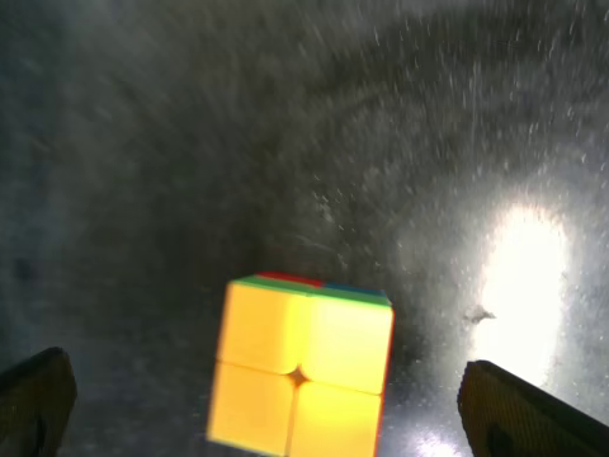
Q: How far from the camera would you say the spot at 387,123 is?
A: I'd say 0.175 meters.
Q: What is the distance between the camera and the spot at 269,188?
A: The depth is 0.182 meters.
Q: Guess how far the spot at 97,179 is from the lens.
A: It's roughly 0.191 meters from the lens.
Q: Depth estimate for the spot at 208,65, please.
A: About 0.184 meters.
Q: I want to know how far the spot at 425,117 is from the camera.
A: I'd say 0.174 meters.
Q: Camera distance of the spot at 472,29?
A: Roughly 0.169 meters.
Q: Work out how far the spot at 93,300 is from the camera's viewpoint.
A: Approximately 0.191 meters.
